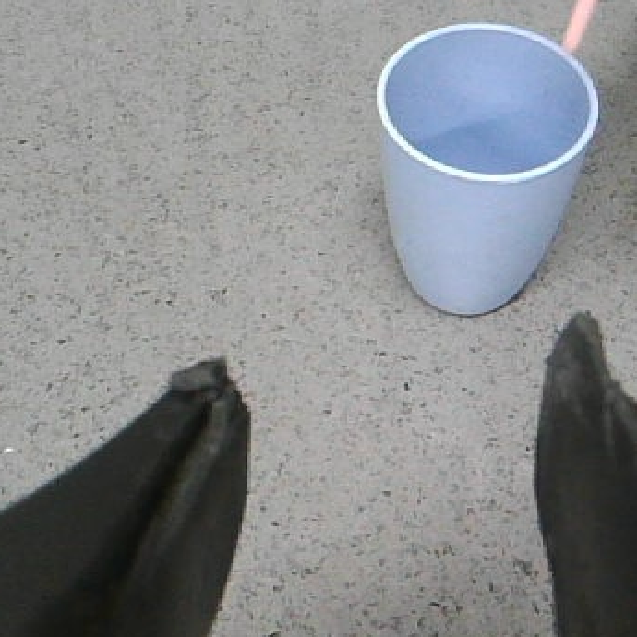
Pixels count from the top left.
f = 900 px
[request] how wide is the blue cup at pixel column 488, row 108, more than 1 inch? (yes/no)
[reply] yes
[request] Work out how long the blue cup at pixel column 488, row 108 is. Tell me briefly.
[reply] I make the blue cup at pixel column 488, row 108 about 4.4 inches.
